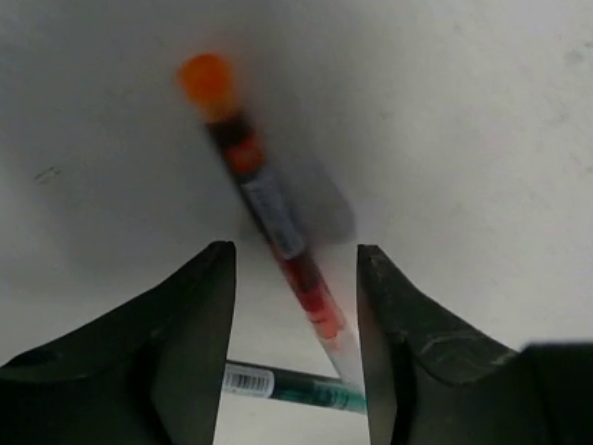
**Looking at this photo, would you say the spot at pixel (218,135) is nearer to the camera than the spot at pixel (15,411)? (Y/N)**
N

**How far is the spot at pixel (465,398) to the spot at pixel (185,392)?**
As the crow flies, the spot at pixel (465,398) to the spot at pixel (185,392) is 6.4 centimetres.

**What's the range from the camera to the spot at pixel (499,330)?**
As far as I can tell, the spot at pixel (499,330) is 21.2 centimetres from the camera.

**What's the camera's distance to the spot at pixel (468,273)?**
The image puts the spot at pixel (468,273) at a depth of 18.1 centimetres.

**From the camera's viewpoint, is the spot at pixel (465,398) closer in than the spot at pixel (185,392)? (Y/N)**
Y

